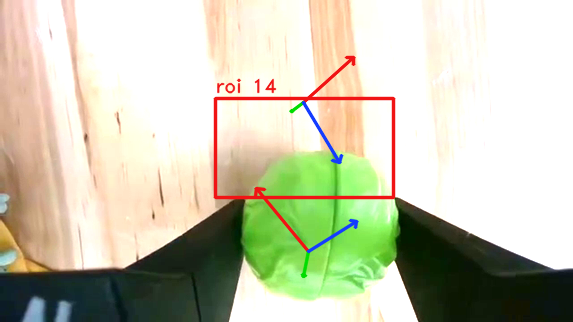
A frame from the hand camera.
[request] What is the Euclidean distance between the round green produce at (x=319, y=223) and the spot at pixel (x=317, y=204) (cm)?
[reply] 0.5 cm.
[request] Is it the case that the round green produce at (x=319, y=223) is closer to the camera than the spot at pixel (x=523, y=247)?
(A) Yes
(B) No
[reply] A
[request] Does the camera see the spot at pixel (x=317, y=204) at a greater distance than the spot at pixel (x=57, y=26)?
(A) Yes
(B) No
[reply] B
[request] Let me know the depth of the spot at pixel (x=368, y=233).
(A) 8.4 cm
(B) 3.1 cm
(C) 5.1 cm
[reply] A
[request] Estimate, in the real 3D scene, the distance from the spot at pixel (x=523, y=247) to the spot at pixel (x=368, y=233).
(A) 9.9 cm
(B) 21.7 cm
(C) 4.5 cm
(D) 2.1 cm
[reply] A
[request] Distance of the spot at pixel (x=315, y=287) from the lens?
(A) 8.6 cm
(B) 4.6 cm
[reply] A
